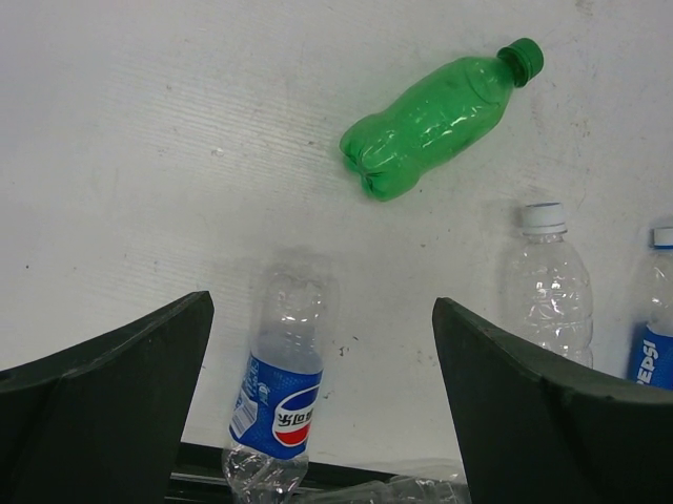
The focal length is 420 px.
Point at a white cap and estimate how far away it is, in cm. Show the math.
Location: (541, 217)
Edge pixels: (522, 220), (563, 217)
Size in the image = √((563 - 522)² + (220 - 217)²) = 41 px
Actual size ≈ 3.1 cm
Distance = focal length · actual size / size in the image = 420 · 3.1 / 41 = 31.8 cm
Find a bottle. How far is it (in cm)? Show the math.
Location: (452, 107)
Edge pixels: (424, 79), (468, 145)
Size in the image = √((468 - 424)² + (145 - 79)²) = 79 px
Actual size ≈ 5.6 cm
Distance = focal length · actual size / size in the image = 420 · 5.6 / 79 = 29.8 cm
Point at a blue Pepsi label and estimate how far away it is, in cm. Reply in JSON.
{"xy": [271, 417], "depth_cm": 30.0}
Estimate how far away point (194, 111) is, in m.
0.305
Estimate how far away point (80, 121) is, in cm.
29.4
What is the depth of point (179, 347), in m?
0.122
